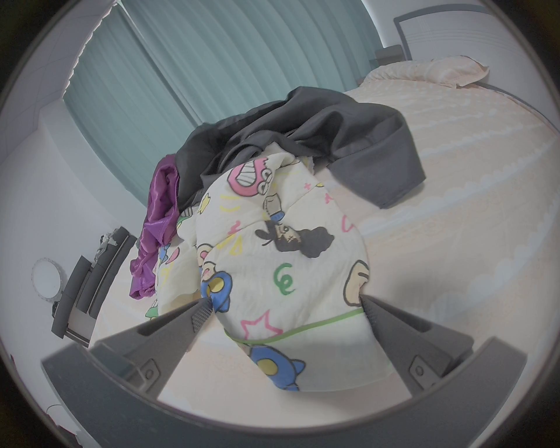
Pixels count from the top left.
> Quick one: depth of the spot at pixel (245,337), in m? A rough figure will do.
0.07 m
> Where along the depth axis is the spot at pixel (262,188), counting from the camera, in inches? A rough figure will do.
5 in
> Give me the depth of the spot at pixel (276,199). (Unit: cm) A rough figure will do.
15 cm
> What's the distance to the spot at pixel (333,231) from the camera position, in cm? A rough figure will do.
12 cm
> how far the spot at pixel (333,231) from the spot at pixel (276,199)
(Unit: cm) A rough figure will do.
6 cm
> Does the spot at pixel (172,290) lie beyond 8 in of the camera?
No
